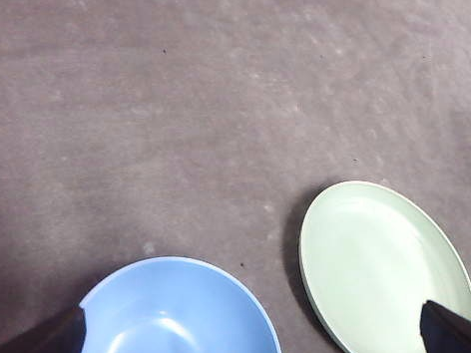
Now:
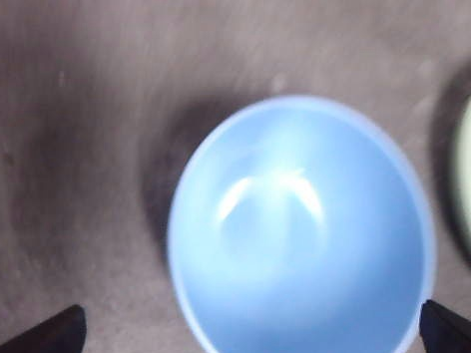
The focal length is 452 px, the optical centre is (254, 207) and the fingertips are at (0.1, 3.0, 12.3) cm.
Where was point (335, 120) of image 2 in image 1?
[193, 269]
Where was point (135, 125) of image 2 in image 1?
[31, 311]
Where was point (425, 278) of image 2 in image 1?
out of view
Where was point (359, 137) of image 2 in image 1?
[215, 279]
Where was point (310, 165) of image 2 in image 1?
[179, 307]
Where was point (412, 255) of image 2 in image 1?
out of view
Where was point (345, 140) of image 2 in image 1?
[204, 282]
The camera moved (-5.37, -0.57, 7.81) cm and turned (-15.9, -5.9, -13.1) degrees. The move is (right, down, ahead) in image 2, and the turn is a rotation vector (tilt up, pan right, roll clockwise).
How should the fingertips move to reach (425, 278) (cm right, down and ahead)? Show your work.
Same point in image 1: out of view, so can't triangulate
Estimated depth: about 23.2 cm
Right of the camera = (x - centre x) * depth / focal length = (425 - 254) * 23.2 / 452 = 8.8 cm
Down from the camera = (y - centre y) * depth / focal length = (278 - 207) * 23.2 / 452 = 3.6 cm
Offset = (right, down, depth) - fingertips = (8.8, 3.6, 23.2) - (0.1, 3.0, 12.3) = (8.7, 0.6, 10.9) cm
Would closing now pinch that exact spot? no
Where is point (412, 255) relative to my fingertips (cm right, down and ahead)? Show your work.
Same point in image 1: out of view, so can't triangulate
Estimated depth: about 24.0 cm
Right of the camera = (x - centre x) * depth / focal length = (412 - 254) * 24.0 / 452 = 8.4 cm
Down from the camera = (y - centre y) * depth / focal length = (255 - 207) * 24.0 / 452 = 2.5 cm
Offset = (right, down, depth) - fingertips = (8.4, 2.5, 24.0) - (0.1, 3.0, 12.3) = (8.3, -0.5, 11.7) cm
Would closing now pinch that exact spot? no
